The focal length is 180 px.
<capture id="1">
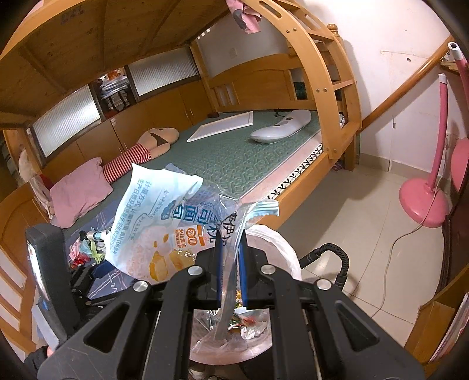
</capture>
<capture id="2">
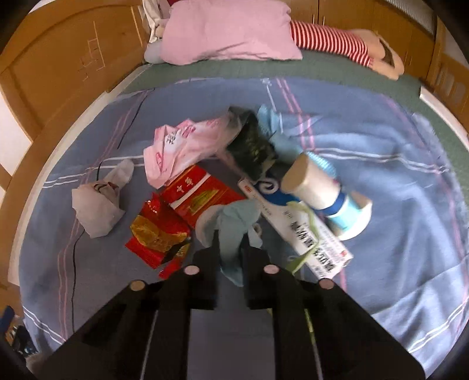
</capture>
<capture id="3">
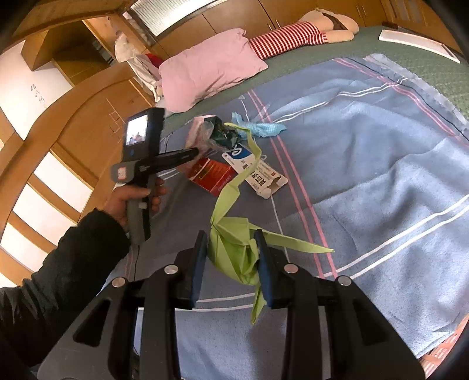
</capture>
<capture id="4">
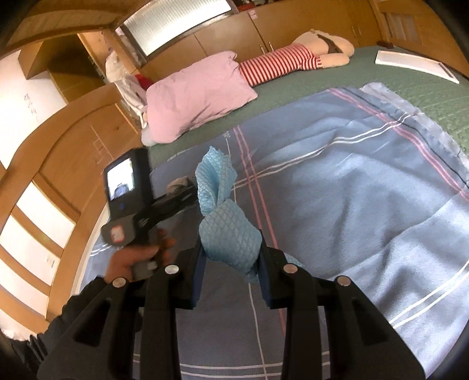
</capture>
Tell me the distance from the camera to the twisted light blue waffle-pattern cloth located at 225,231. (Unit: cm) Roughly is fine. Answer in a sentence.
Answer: The depth of the twisted light blue waffle-pattern cloth located at 225,231 is 11 centimeters.
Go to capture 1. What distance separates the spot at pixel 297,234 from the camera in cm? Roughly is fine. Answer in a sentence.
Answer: In camera coordinates, the spot at pixel 297,234 has a depth of 80 centimeters.
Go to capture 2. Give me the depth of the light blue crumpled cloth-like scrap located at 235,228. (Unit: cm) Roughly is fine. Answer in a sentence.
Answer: The distance from the camera to the light blue crumpled cloth-like scrap located at 235,228 is 11 centimeters.
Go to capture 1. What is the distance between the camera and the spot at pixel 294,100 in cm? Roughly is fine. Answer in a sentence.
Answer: The distance between the lens and the spot at pixel 294,100 is 112 centimeters.
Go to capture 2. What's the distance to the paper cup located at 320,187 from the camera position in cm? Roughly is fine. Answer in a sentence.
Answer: The distance between the lens and the paper cup located at 320,187 is 12 centimeters.
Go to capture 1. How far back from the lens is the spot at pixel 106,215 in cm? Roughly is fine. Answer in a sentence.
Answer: The depth at the spot at pixel 106,215 is 75 centimeters.
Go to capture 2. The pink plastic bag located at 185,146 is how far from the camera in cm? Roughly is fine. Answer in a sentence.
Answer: In camera coordinates, the pink plastic bag located at 185,146 has a depth of 21 centimeters.
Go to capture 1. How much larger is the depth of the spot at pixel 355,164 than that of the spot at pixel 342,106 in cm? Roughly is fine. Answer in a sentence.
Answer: How much farther the spot at pixel 355,164 is than the spot at pixel 342,106 from the camera: 23 centimeters.
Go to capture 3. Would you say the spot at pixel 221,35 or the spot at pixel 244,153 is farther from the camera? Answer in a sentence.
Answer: Between the spot at pixel 244,153 and the spot at pixel 221,35, the one that lies farther from the camera is the spot at pixel 221,35.
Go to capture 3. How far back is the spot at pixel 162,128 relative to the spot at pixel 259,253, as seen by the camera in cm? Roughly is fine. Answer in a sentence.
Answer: The difference in camera distance, the spot at pixel 162,128 minus the spot at pixel 259,253, is 16 centimeters.
